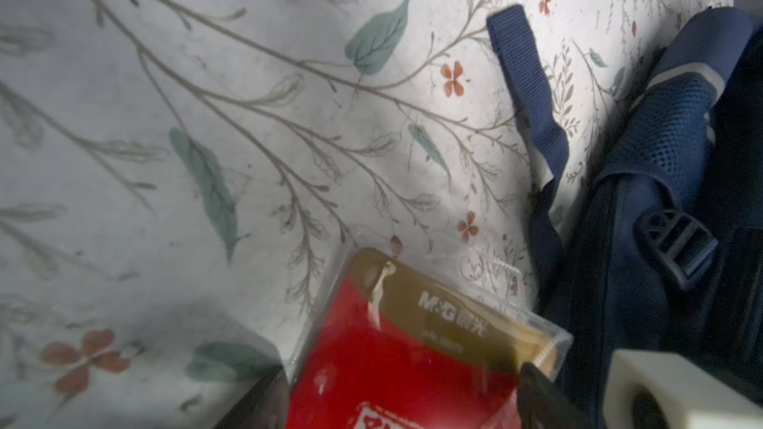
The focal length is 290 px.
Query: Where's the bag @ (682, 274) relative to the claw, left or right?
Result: Right
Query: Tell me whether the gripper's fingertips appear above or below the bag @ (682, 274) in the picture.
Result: Below
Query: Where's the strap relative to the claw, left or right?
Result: Right
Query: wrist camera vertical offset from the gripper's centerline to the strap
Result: Up 10.1 cm
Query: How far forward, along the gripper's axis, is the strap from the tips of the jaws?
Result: Approximately 9.1 cm
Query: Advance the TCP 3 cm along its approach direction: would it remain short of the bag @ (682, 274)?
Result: Yep
